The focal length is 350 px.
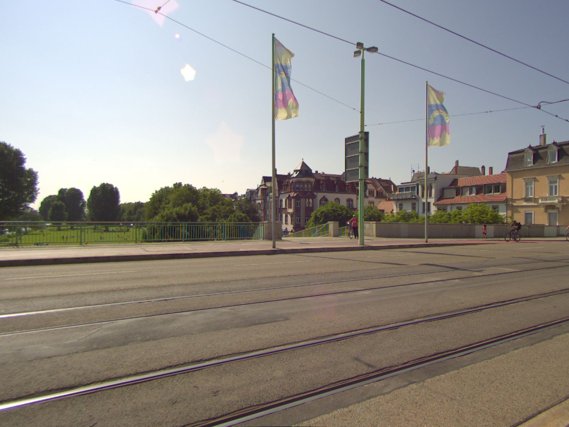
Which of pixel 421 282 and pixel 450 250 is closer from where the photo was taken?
pixel 421 282

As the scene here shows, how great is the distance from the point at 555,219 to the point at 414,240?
32.0 meters

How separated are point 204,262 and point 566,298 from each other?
30.5ft

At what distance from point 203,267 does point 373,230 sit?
18.4 metres

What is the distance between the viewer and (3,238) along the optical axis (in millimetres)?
15384

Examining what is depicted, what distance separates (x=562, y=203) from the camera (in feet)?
135

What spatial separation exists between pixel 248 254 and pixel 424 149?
14.3m

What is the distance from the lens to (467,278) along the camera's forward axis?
835cm

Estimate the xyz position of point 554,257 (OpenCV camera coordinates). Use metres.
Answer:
(10.16, 1.59, 13.08)

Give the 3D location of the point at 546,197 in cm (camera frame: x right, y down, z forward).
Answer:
(3166, -186, 4224)

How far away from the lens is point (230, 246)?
51.2 ft

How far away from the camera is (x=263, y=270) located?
9619 millimetres

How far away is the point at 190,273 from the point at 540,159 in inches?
1939

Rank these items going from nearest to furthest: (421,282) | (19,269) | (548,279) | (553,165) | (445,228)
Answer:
(421,282) < (548,279) < (19,269) < (445,228) < (553,165)

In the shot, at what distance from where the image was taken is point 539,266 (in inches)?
414

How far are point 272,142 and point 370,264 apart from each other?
26.9 ft

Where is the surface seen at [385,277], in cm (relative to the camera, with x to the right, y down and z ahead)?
(238, 146, 823)

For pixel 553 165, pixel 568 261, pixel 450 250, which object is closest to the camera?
pixel 568 261

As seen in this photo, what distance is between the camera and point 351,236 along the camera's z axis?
23.6 metres

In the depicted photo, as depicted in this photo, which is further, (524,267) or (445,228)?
(445,228)

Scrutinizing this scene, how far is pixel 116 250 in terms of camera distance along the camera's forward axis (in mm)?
13343

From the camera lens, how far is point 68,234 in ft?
54.6

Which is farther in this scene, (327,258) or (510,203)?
(510,203)
